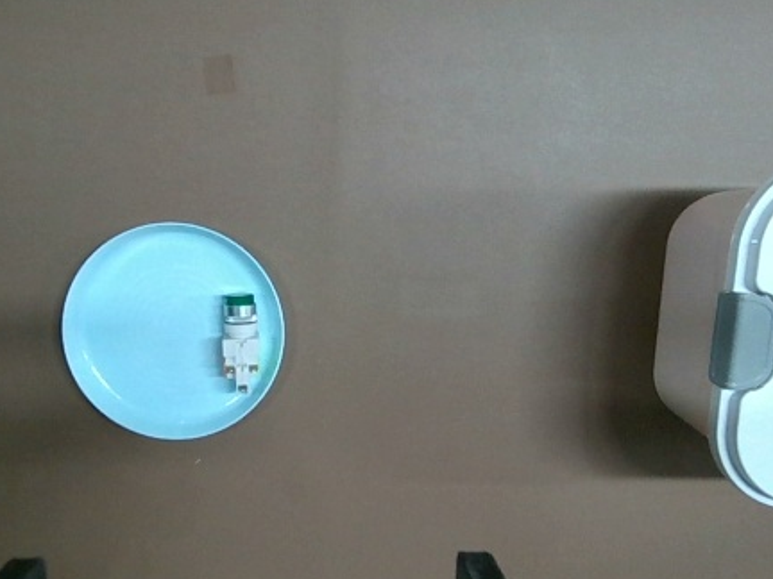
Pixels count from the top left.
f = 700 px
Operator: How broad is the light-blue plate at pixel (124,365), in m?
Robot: 0.188 meters
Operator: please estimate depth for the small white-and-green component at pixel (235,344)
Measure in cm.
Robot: 56.4 centimeters
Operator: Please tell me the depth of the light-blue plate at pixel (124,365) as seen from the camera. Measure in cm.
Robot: 59.4 centimeters
